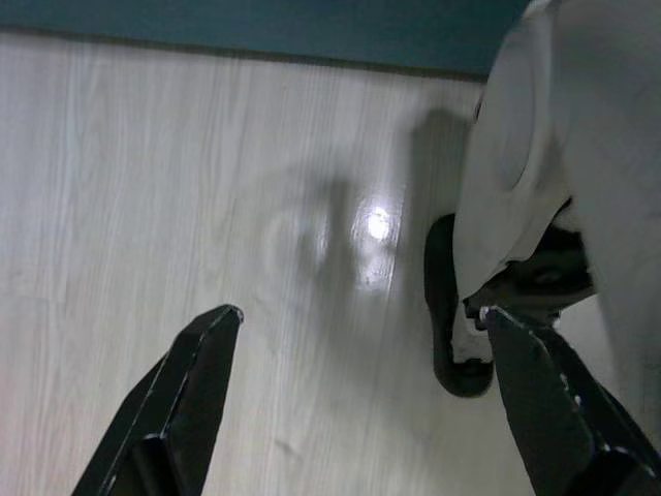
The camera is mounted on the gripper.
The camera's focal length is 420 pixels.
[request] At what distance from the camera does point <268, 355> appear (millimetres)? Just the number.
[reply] 502
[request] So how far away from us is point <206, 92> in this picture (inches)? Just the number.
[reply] 18.7
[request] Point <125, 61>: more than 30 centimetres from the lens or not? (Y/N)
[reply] Y
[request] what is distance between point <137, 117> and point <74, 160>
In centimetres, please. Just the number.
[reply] 9.1
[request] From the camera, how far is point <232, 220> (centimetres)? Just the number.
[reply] 48.9
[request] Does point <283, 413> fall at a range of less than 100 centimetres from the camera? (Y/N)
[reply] Y
